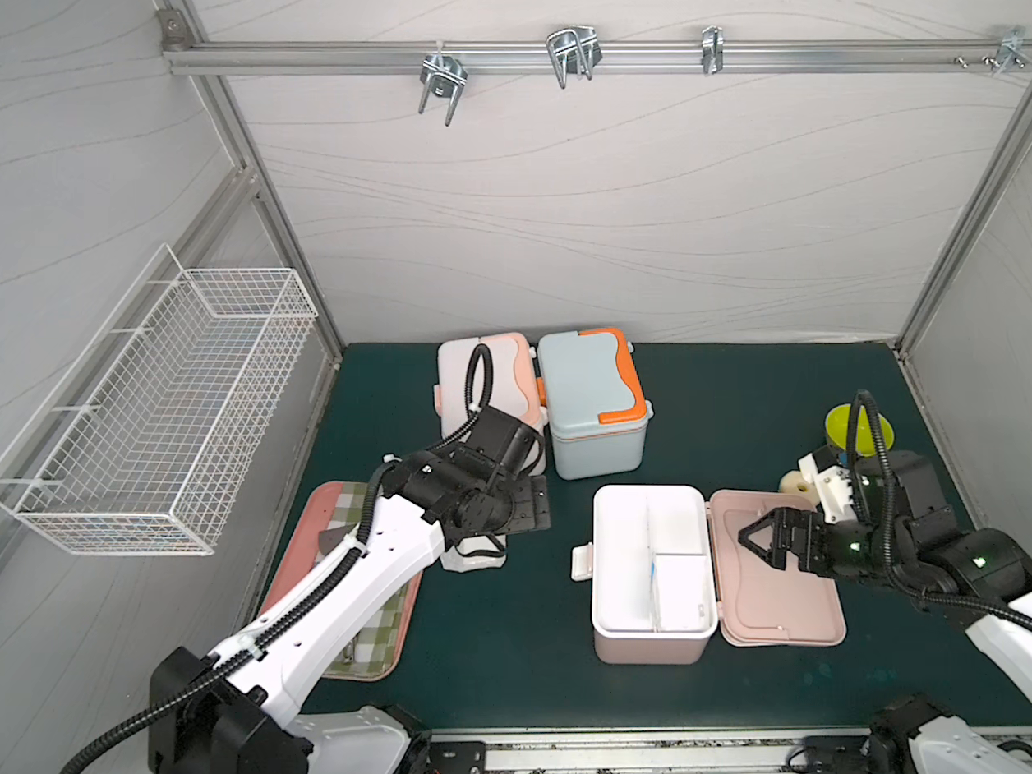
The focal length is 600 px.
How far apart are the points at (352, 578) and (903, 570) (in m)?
0.475
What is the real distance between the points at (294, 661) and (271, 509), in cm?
71.8
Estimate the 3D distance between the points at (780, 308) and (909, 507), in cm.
71.7
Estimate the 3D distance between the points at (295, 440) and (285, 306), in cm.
48.3
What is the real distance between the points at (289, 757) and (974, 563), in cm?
54.9
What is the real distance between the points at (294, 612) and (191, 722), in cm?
10.8
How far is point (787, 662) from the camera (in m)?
0.843
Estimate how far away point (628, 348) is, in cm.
104.5
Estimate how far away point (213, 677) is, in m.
0.397
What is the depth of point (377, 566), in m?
0.479
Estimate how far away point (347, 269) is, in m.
1.122
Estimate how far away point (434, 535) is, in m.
0.510
